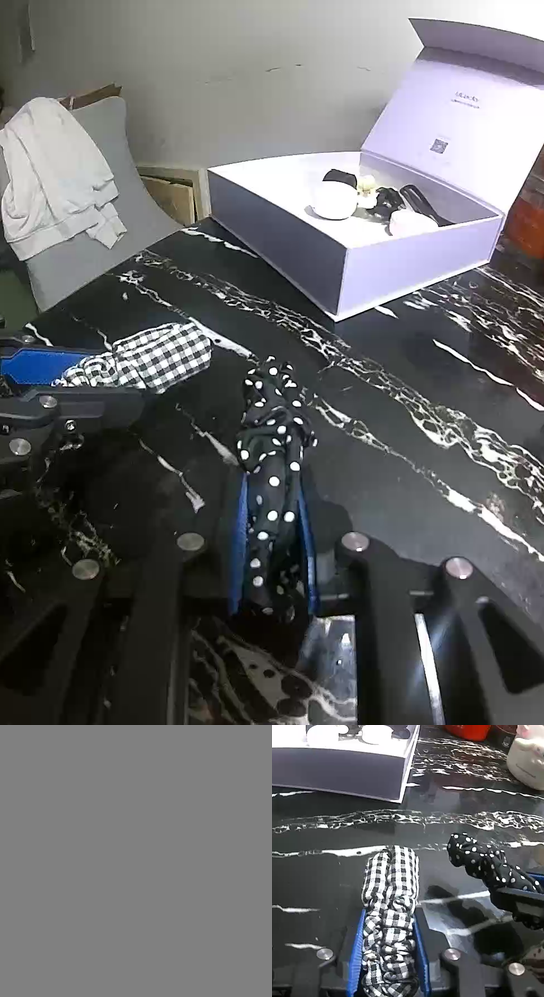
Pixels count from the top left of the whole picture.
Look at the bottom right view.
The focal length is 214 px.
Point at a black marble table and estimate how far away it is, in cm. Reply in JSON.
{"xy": [312, 849], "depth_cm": 19.4}
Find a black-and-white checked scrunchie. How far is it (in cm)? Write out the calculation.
Pixel: (390, 890)
Endpoints: (362, 926), (413, 926)
Apparent size = 413 - 362 = 51 px
Real size ≈ 2.6 cm
Depth = focal length * real size / apparent size = 214 * 2.6 / 51 = 10.9 cm
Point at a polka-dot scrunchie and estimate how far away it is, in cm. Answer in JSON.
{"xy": [483, 861], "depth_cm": 13.6}
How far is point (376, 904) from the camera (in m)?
0.11
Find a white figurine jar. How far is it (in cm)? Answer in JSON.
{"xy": [539, 750], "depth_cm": 22.9}
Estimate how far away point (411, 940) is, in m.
0.10
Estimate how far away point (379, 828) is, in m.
0.21
